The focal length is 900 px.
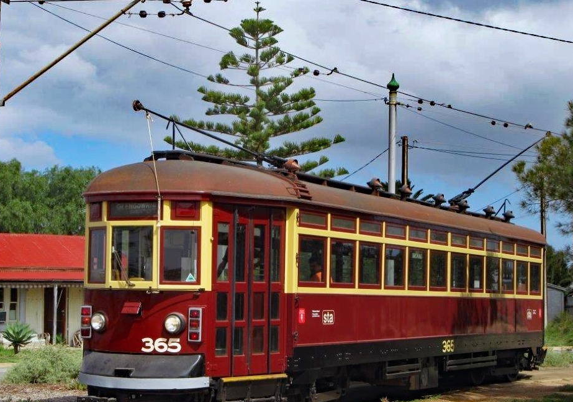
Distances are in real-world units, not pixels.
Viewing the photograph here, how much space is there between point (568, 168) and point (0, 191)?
52.9 m

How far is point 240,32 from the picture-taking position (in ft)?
129

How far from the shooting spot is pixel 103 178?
39.0ft

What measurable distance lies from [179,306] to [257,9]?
96.7ft

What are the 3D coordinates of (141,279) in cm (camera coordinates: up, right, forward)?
(-97, -180, 1116)

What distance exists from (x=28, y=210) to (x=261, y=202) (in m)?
50.3

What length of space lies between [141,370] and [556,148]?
8446 mm

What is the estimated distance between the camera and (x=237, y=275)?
37.7 ft

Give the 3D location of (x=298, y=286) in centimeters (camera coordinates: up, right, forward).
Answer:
(-115, 16, 1218)

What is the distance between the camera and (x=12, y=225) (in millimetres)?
58689

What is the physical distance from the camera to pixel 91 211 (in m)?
11.9

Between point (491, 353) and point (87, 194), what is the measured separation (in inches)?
408

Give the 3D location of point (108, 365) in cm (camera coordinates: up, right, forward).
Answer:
(-201, -217, 1098)

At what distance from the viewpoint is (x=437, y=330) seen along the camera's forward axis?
16140mm

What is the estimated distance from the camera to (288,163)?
1307 centimetres

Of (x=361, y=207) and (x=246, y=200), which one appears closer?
(x=246, y=200)

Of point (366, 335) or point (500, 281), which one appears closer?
point (366, 335)

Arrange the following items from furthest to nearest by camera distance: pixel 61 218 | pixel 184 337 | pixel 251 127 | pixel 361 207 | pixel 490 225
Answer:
pixel 61 218
pixel 251 127
pixel 490 225
pixel 361 207
pixel 184 337

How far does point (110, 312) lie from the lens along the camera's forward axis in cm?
1128

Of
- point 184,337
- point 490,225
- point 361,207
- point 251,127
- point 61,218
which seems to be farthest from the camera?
point 61,218

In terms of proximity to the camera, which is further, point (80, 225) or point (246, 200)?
point (80, 225)

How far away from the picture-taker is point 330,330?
1289 centimetres

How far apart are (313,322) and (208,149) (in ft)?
84.0
